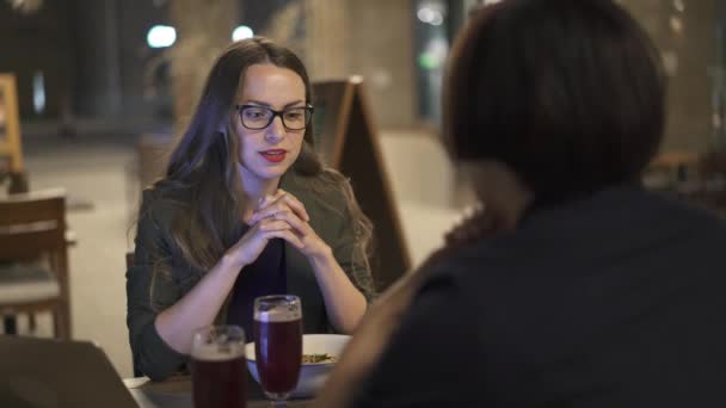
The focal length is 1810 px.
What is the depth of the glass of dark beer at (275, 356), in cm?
282.6
